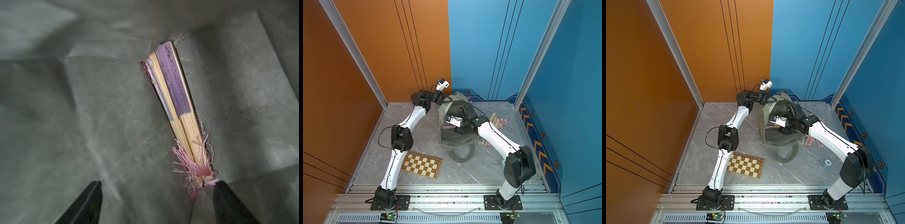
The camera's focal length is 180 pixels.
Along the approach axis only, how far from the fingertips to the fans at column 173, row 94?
About 17 cm.

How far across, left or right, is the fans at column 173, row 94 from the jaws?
2 cm to the right.

